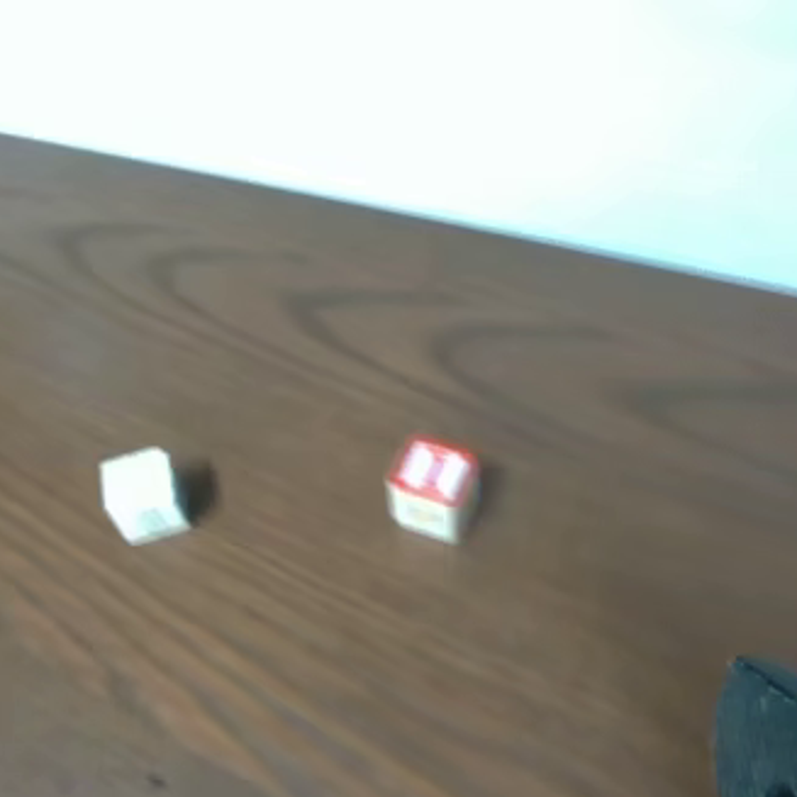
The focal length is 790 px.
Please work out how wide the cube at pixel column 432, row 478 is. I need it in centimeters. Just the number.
4.0
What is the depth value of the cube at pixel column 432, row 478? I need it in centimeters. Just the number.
34.2
